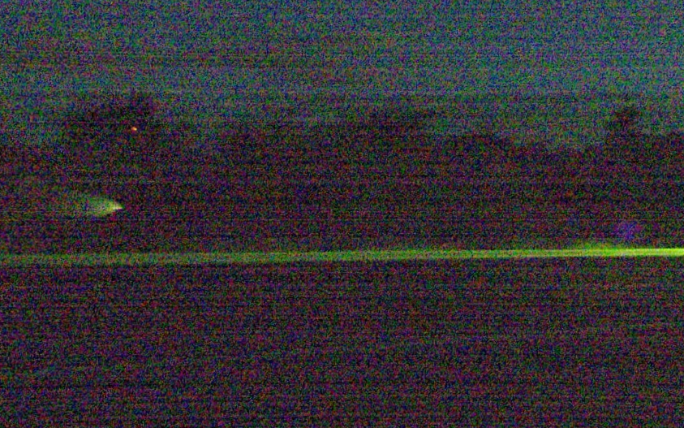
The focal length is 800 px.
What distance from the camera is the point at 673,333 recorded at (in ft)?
32.0

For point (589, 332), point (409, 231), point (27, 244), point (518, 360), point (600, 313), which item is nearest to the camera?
point (518, 360)

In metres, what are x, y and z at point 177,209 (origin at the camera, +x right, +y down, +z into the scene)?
(-6.13, -0.13, 30.83)

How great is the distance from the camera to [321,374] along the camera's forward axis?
724 centimetres

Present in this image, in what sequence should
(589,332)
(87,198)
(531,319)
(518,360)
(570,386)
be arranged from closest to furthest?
1. (570,386)
2. (518,360)
3. (589,332)
4. (531,319)
5. (87,198)

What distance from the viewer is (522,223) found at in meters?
38.2

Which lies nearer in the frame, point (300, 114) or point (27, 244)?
point (27, 244)

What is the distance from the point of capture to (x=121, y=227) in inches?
1229

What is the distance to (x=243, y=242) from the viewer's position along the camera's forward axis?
32172mm

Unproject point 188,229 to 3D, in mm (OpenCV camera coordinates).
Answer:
(-5830, 580, 31458)

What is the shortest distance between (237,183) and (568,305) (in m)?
23.3

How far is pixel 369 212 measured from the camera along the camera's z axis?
3597cm

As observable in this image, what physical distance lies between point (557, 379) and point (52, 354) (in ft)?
16.2

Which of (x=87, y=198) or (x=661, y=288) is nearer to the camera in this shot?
(x=661, y=288)

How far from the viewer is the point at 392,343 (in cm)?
891

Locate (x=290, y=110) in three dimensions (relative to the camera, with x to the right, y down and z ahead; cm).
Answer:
(-204, -405, 3312)

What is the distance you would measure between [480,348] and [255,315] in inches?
124

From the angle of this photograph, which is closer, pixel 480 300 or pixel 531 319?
pixel 531 319

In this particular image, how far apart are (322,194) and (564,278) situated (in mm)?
22616

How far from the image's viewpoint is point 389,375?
23.5 ft

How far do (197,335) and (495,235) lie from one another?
30601 mm

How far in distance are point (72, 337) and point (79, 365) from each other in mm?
1889

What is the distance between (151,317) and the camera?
989cm
